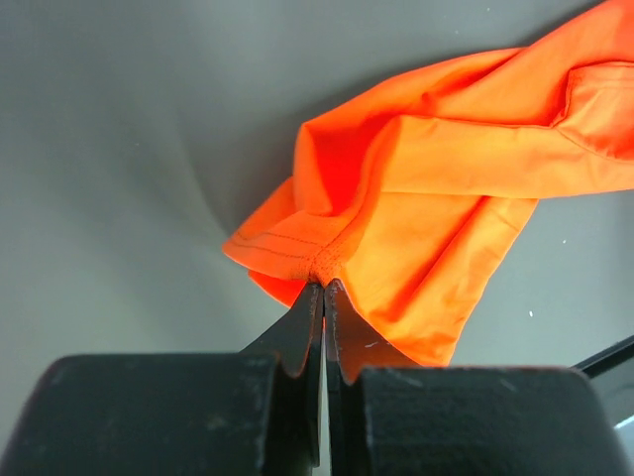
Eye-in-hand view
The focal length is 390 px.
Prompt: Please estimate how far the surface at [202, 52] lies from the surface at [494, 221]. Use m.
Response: 0.292 meters

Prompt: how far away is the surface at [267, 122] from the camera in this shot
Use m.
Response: 0.290 meters

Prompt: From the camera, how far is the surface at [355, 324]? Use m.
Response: 0.097 meters

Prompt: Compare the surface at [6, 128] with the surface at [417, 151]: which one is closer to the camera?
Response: The surface at [6, 128]

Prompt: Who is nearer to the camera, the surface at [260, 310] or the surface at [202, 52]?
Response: The surface at [202, 52]

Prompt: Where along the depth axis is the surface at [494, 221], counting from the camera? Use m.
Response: 0.370 meters

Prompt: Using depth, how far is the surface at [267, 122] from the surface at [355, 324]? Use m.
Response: 0.226 meters

